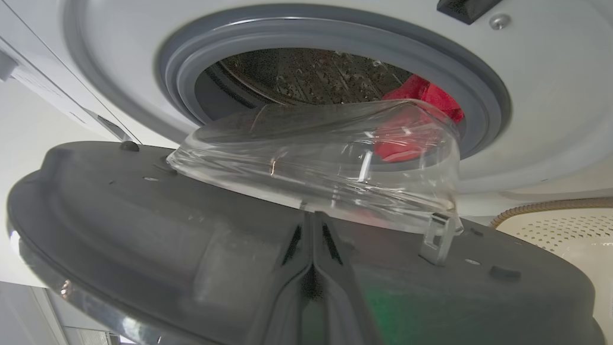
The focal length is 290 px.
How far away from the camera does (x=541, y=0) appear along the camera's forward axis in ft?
0.449

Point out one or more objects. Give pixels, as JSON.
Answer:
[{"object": "drum", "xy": [319, 75]}]

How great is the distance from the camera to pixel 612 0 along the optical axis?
13.4 centimetres

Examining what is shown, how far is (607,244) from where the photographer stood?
0.375m

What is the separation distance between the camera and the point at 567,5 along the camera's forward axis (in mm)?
139

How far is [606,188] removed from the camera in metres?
0.338

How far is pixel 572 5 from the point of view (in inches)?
5.45
